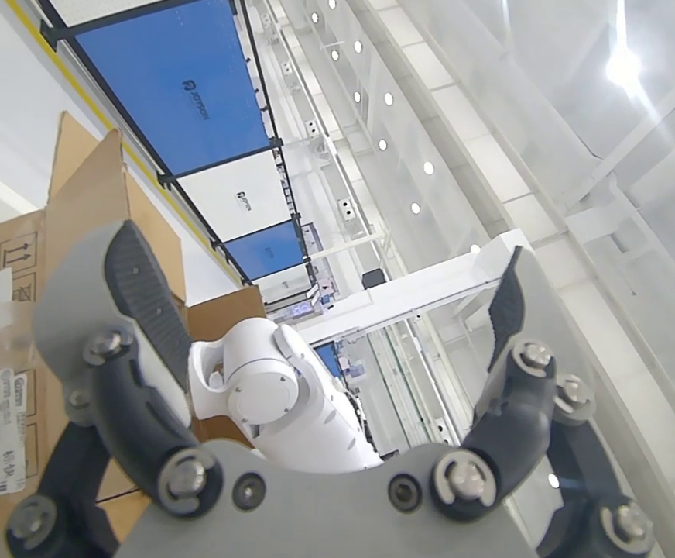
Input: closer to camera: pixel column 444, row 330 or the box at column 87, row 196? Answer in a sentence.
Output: The box at column 87, row 196 is in front.
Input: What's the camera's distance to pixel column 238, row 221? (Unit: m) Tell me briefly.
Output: About 4.07 metres.
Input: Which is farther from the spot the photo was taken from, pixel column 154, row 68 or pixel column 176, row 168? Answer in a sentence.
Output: The farther one is pixel column 176, row 168.
